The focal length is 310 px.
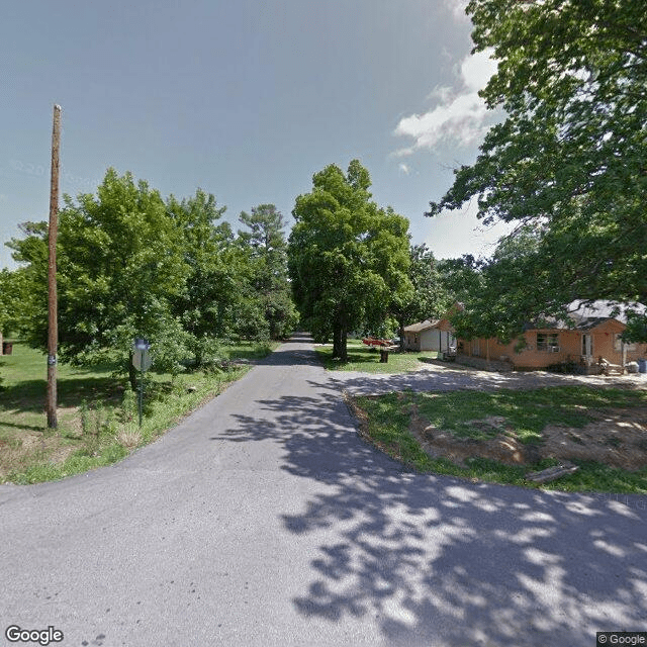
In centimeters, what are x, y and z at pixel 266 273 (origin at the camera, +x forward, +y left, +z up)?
(4238, 777, 681)

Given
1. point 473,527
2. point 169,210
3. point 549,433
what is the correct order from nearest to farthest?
1. point 473,527
2. point 549,433
3. point 169,210

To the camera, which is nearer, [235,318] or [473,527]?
[473,527]

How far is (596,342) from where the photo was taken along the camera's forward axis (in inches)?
790

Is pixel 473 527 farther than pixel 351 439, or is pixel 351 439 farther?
pixel 351 439

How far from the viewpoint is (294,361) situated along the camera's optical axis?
24.3 metres

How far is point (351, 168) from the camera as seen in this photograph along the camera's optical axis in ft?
84.2

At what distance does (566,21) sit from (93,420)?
16.4 metres

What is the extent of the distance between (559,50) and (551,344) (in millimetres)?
17545

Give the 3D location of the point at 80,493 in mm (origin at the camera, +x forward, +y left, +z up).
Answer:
(5211, 4070, -2851)

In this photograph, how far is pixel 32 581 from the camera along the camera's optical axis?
334cm

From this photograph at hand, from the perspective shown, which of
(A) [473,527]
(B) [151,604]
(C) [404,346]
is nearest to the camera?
(B) [151,604]

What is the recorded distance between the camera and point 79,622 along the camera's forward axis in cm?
287

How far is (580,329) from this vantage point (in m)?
19.7

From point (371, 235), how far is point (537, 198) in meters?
17.0

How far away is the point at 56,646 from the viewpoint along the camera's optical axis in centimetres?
269

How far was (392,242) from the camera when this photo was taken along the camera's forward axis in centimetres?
2356

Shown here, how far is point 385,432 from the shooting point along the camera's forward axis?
327 inches

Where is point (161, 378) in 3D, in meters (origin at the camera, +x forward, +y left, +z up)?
(15.73, 8.20, -2.78)

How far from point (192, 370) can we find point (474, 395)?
588 inches

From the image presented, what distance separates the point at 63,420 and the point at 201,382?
5734 millimetres

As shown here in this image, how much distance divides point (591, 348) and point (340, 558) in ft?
77.6

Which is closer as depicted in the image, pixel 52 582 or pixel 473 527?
pixel 52 582
